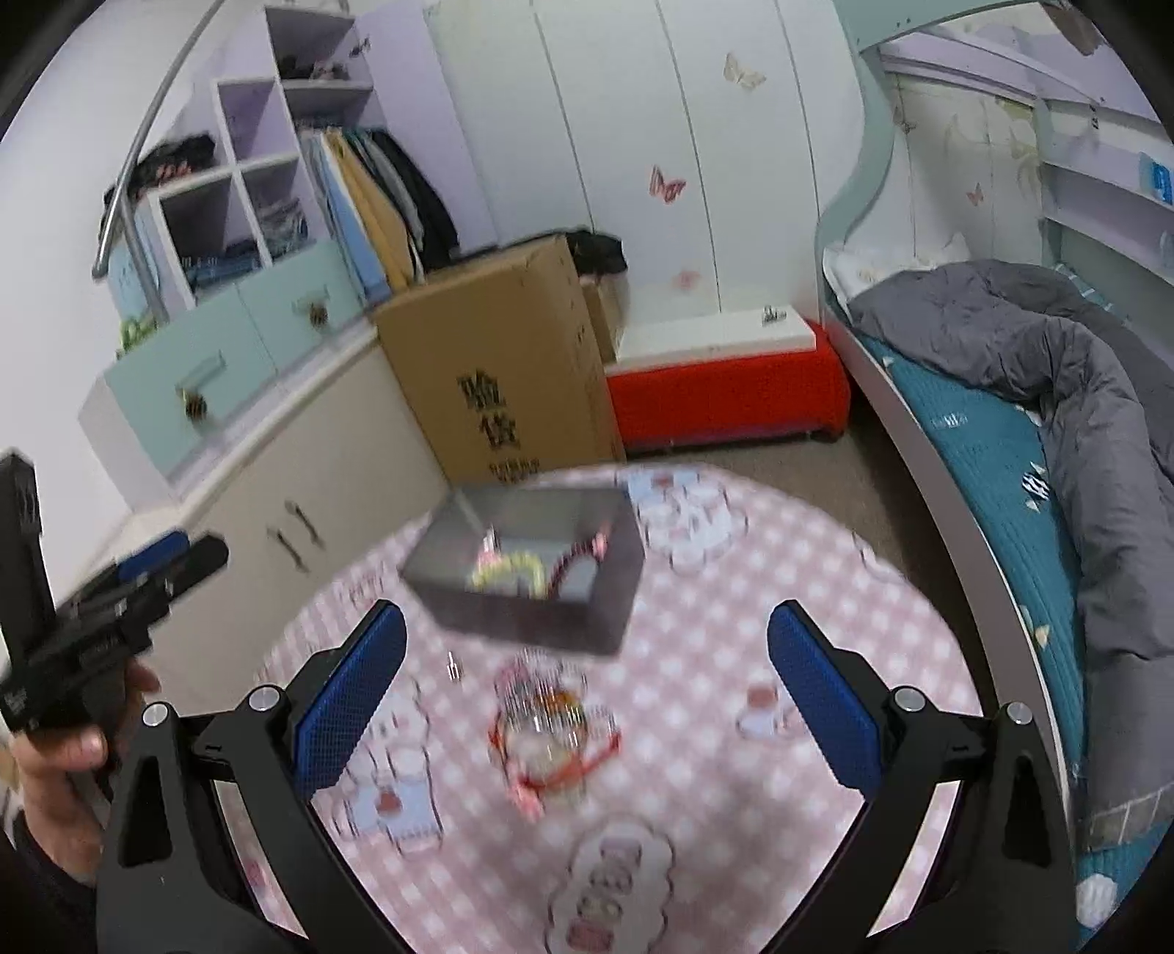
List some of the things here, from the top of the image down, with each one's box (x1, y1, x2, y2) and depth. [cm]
- black jacket: [366, 128, 459, 271]; 127.5 cm
- yellow garment: [325, 130, 415, 293]; 102.8 cm
- white pillow: [823, 233, 971, 313]; 116.7 cm
- cardboard box: [373, 236, 624, 484]; 98.7 cm
- cardboard box: [580, 276, 624, 365]; 130.3 cm
- red storage bench: [608, 325, 850, 451]; 131.0 cm
- gray storage box: [400, 484, 644, 655]; 23.7 cm
- dark red bracelet: [547, 532, 608, 600]; 33.8 cm
- yellow bracelet: [469, 553, 547, 598]; 35.1 cm

